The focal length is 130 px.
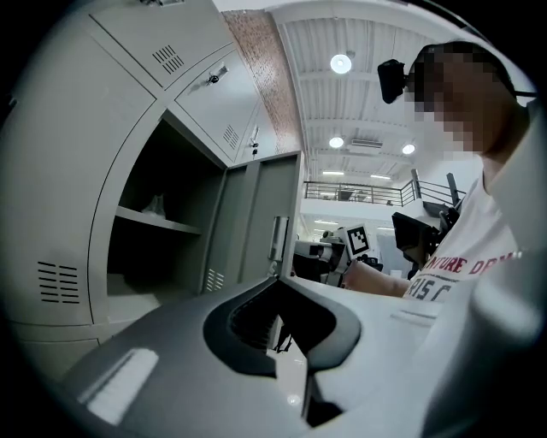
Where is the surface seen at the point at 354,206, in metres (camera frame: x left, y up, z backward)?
(-3.169, 0.429, -4.627)

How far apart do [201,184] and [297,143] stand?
3.841 metres

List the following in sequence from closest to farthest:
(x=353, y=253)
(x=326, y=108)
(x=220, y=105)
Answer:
(x=353, y=253) < (x=220, y=105) < (x=326, y=108)

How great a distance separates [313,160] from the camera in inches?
234.55

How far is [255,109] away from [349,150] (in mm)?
6135

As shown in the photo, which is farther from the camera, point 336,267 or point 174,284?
point 174,284

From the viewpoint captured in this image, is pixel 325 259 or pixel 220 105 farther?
pixel 220 105

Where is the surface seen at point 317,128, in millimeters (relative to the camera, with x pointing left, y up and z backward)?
(-1738, 3568, -4448)

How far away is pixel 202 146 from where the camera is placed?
292 millimetres

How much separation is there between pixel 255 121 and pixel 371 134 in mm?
5950

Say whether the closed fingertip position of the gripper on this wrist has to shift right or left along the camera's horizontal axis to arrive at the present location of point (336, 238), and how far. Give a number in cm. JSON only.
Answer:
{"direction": "right", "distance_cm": 12.4}

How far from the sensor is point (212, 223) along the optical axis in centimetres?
35.9

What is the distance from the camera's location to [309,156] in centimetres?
579.6

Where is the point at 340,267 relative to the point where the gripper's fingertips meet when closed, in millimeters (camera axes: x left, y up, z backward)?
(-118, -42, -111)

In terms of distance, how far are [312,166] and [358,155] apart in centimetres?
227.2

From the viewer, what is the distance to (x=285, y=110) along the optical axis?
7.222ft

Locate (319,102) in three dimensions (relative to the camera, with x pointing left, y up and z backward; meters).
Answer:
(-1.531, 3.929, -3.394)

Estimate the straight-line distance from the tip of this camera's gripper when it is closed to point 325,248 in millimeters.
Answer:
156

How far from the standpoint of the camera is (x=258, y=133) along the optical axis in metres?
0.551

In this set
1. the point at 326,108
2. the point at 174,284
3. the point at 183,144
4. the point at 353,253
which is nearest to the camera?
the point at 353,253

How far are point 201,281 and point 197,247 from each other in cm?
10.2

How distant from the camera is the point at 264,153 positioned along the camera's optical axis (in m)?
0.639

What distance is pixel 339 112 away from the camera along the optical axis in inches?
140.52

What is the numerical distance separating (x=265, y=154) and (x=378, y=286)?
0.707 m

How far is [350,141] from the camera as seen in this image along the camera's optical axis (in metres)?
4.546

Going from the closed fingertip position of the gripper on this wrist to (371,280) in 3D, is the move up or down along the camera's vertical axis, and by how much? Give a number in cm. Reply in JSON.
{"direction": "down", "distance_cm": 8.8}

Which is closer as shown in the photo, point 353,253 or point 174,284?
point 353,253
